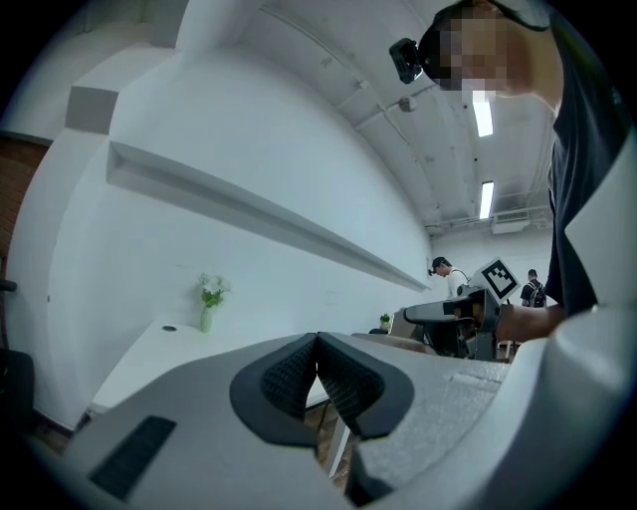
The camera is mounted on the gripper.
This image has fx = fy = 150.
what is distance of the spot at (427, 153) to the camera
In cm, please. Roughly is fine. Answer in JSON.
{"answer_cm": 202}
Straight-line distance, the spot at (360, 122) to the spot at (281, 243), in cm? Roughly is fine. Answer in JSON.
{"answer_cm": 200}
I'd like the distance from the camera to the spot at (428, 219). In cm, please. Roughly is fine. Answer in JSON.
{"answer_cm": 353}
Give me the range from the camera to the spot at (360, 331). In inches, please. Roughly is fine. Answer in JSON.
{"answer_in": 60}
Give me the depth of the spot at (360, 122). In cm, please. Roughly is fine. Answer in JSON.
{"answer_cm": 160}
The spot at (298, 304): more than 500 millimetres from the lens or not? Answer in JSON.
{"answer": true}
